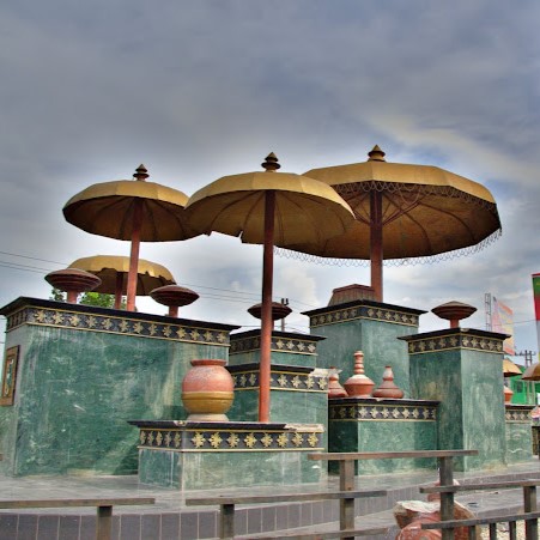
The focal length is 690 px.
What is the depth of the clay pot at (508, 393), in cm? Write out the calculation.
Opposite edges: (506, 386), (508, 404)
True size ≈ 35.9 cm
Apparent size = √((508 - 506)² + (404 - 386)²) = 18 px
Distance = focal length · true size / apparent size = 690 · 35.9 / 18 = 1376.2 cm
